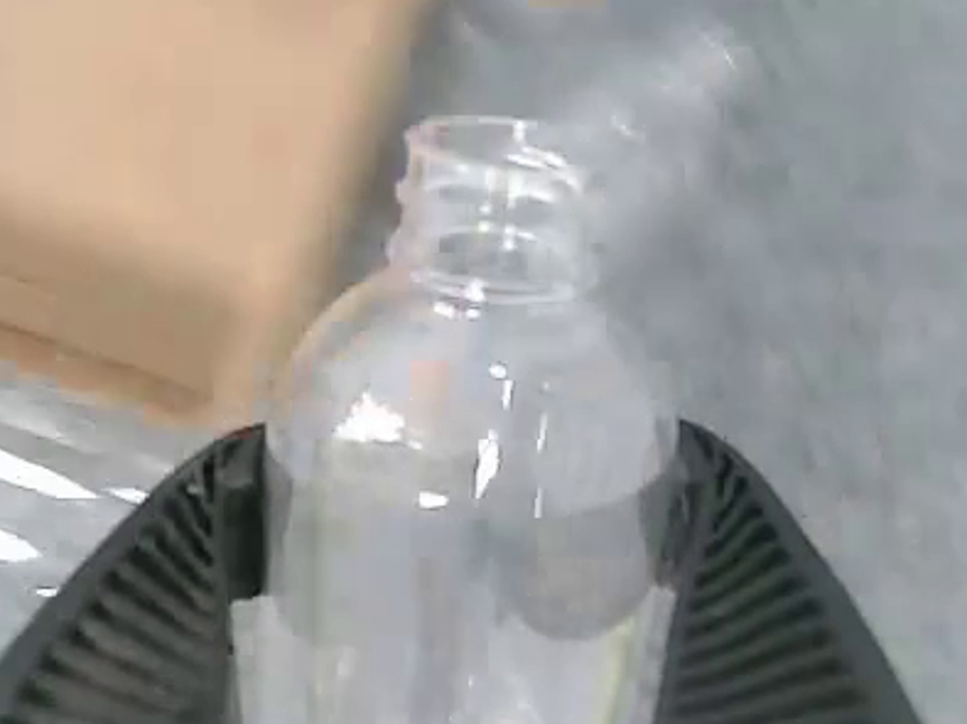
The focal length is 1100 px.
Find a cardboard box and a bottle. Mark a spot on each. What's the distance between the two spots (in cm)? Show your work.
Cardboard box: pixel (50, 74), depth ≈ 26.0 cm
Bottle: pixel (470, 600), depth ≈ 12.1 cm
Gap across the image ≈ 13.3 cm
Depth gap = 26.0 - 12.1 = 13.9 cm
Straight-line distance = √(gap across the image² + depth gap²) = √(13.3² + 13.9²) = 19.2 cm
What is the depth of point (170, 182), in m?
0.26
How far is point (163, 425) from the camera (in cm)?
25.0
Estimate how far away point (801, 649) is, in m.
0.10
